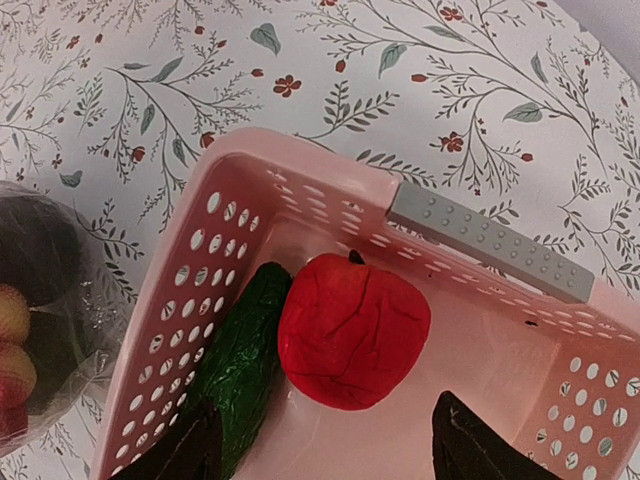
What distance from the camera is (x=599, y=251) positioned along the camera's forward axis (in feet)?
0.561

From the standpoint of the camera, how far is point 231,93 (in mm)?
202

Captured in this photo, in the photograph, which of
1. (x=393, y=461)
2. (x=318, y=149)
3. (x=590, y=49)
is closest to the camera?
(x=318, y=149)

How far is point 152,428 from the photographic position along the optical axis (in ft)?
0.441

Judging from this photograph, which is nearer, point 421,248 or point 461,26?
point 421,248

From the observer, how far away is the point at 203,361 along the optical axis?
0.157 metres

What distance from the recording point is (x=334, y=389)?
0.388 feet

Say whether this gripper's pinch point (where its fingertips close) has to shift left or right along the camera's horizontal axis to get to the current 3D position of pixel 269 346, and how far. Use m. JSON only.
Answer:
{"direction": "left", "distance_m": 0.026}

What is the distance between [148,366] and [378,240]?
0.113m

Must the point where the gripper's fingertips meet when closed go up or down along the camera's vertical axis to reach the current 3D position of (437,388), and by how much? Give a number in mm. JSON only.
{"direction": "down", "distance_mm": 31}

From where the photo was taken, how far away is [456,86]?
191 mm

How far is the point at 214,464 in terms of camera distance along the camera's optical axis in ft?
0.269

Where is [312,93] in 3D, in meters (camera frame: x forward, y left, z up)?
(0.198, 0.005, 0.089)

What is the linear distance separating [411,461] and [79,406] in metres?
0.234

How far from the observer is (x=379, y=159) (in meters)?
0.189

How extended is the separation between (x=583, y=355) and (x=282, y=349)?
160 millimetres

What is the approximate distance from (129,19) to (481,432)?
35.0 cm

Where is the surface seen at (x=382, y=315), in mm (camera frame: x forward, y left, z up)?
(116, -21, -27)

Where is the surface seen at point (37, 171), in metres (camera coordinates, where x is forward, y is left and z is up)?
(0.213, 0.238, 0.055)

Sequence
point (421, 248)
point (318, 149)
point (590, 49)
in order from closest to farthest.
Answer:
point (318, 149) → point (421, 248) → point (590, 49)

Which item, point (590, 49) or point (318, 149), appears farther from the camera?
point (590, 49)

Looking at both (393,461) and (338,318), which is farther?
(393,461)

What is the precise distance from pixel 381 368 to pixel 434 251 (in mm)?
49

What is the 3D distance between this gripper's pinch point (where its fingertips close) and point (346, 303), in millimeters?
39

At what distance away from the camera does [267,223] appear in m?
0.182

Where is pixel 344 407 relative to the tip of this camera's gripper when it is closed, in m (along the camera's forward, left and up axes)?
(0.032, -0.008, -0.016)

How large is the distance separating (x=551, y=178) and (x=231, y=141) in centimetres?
18.9
